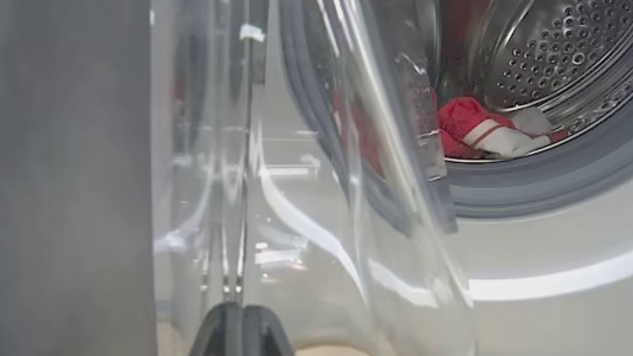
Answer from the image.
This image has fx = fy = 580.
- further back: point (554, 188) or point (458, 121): point (458, 121)
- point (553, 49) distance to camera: 753 millimetres
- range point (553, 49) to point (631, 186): 322 millimetres
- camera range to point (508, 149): 540 millimetres
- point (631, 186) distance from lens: 475 millimetres
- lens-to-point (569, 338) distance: 525 millimetres
